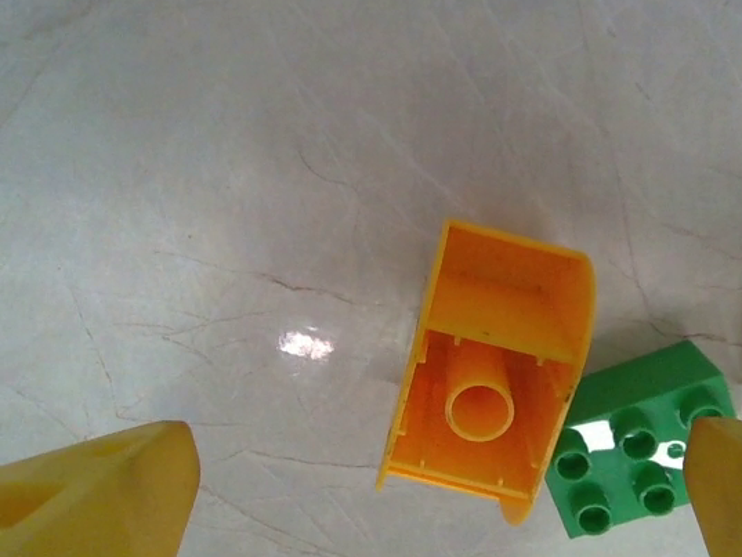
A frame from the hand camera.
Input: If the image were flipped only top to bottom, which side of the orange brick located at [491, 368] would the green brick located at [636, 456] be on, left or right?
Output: right
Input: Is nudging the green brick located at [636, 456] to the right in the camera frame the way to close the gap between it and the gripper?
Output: no
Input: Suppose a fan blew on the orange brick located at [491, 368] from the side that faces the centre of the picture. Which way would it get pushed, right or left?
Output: right
